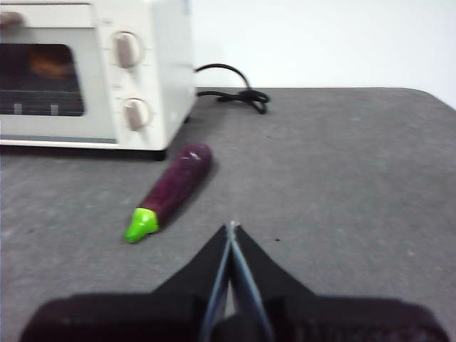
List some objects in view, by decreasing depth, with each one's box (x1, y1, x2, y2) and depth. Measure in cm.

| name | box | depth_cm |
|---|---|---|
| white toaster oven | [0, 0, 195, 150] | 37.5 |
| purple eggplant | [124, 143, 212, 242] | 37.4 |

